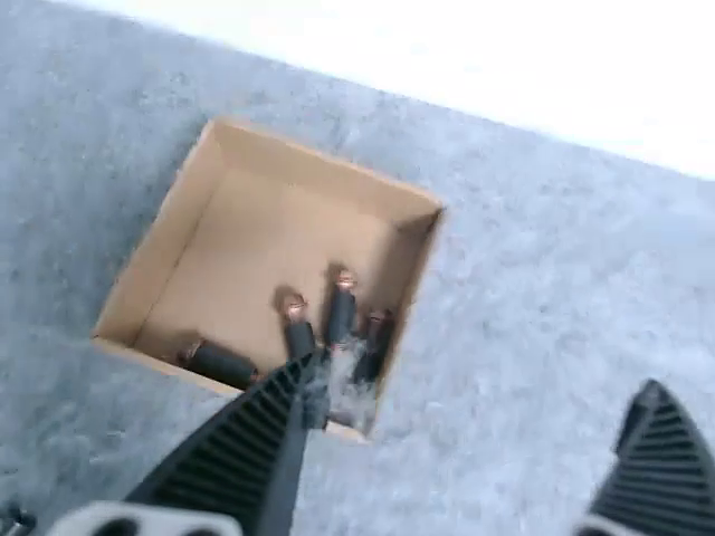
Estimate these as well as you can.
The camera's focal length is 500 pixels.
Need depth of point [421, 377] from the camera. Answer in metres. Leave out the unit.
0.323
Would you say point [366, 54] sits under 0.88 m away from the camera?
yes
